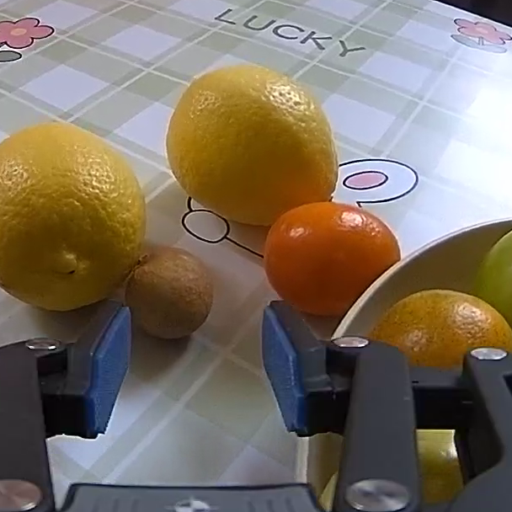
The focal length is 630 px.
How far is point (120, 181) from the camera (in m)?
0.187
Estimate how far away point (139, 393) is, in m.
0.177
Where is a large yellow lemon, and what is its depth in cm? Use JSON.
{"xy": [58, 203], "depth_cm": 17.4}
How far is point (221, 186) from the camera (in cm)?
21.1
